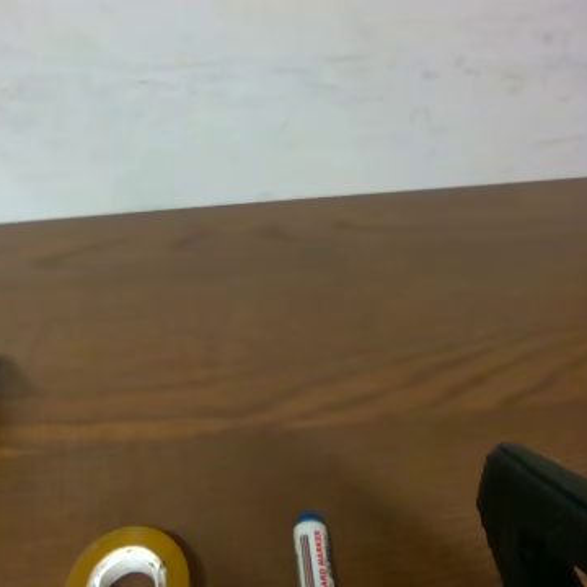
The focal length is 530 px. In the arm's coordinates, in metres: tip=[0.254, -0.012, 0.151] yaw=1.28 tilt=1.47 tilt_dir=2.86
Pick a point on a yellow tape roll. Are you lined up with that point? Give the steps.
Yellow tape roll: at (134, 548)
Going straight down, the gripper lands: below the image
Offset right in the image ~ -0.051 m
Offset up in the image ~ 0.083 m
Image right, in the arm's axes = (cos(yaw), sin(yaw)) = (cos(1.28), sin(1.28)) = (0.287, 0.958)
Image up, in the arm's axes = (-sin(yaw), cos(yaw)) = (-0.958, 0.287)
Move = offset right * image right + offset up * image up = -0.051 * (0.287, 0.958) + 0.083 * (-0.958, 0.287) = (-0.094, -0.025) m
New position = tip + move = (0.254, -0.012) + (-0.094, -0.025) = (0.160, -0.037) m
Distance to move = sqrt((-0.094)**2 + (-0.025)**2) = 0.097 m
Lined up (within 0.02 m)? 0.097 >= 0.02, so no
